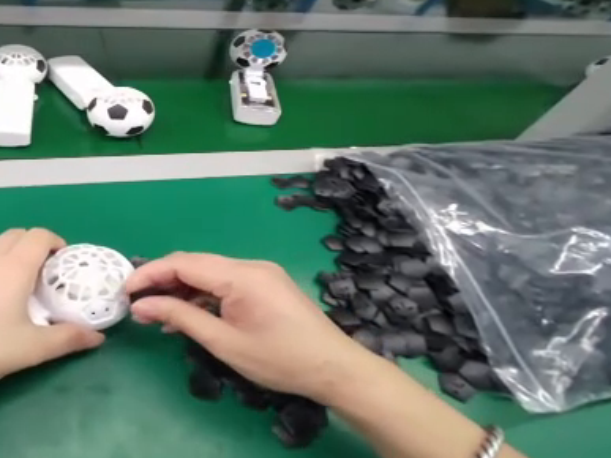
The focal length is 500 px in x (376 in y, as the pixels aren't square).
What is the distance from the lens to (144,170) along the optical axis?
42.7cm

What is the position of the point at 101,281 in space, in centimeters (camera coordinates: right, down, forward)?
(-11.3, 4.4, 28.6)

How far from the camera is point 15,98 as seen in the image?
0.396 m

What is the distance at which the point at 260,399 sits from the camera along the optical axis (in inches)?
13.11

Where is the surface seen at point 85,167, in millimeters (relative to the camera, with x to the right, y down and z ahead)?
(-184, -63, 407)

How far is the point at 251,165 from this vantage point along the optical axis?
0.472 meters

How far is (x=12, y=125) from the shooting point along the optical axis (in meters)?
0.381

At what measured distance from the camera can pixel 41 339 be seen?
0.807 ft

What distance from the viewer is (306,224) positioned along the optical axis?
0.450 metres

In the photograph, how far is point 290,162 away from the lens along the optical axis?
0.484 metres

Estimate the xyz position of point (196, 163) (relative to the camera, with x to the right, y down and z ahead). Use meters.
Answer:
(-0.092, -0.073, 0.451)

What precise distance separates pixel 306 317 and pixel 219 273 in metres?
0.046

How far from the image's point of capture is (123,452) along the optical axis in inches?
11.27
